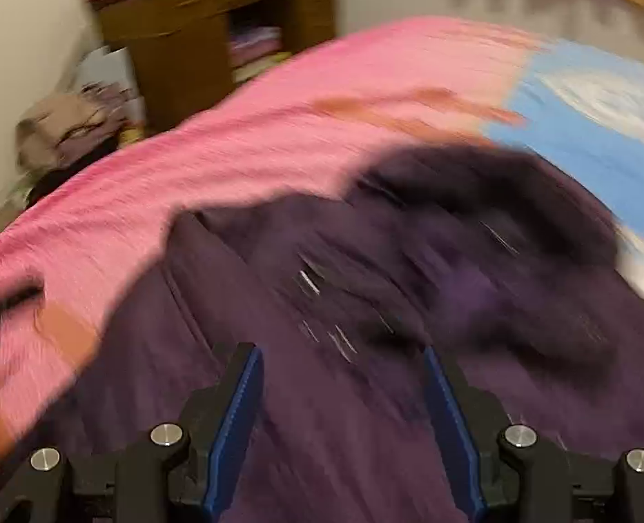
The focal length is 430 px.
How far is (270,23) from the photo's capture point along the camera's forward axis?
1.857 metres

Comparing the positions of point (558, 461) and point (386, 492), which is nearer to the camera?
point (558, 461)

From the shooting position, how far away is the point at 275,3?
1773 millimetres

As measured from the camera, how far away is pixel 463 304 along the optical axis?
0.296 meters

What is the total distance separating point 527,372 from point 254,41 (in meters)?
1.847

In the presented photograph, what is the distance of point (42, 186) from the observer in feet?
4.901

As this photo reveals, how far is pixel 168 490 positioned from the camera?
66 mm

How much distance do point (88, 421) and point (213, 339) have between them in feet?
0.361

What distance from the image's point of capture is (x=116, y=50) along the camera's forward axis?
1500 mm

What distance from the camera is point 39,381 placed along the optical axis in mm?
300

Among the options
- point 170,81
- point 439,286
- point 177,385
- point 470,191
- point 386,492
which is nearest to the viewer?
point 386,492

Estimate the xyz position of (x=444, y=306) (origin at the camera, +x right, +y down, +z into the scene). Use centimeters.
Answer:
(8.8, 3.3, 30.2)

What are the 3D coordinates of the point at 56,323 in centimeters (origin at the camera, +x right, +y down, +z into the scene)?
(-24.9, 6.0, 34.5)

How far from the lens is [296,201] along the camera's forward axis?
38.6cm

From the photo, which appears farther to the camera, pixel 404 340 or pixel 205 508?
pixel 404 340

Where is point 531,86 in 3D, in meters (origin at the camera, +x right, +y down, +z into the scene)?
(0.370, -0.308, 0.651)

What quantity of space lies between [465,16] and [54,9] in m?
1.819

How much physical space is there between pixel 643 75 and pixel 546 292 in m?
0.896

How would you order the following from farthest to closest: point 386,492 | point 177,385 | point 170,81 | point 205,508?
point 170,81
point 177,385
point 386,492
point 205,508

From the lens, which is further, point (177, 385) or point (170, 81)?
point (170, 81)

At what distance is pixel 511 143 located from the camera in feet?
1.643

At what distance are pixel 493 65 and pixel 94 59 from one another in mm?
1599

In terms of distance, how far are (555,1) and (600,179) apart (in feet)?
4.983
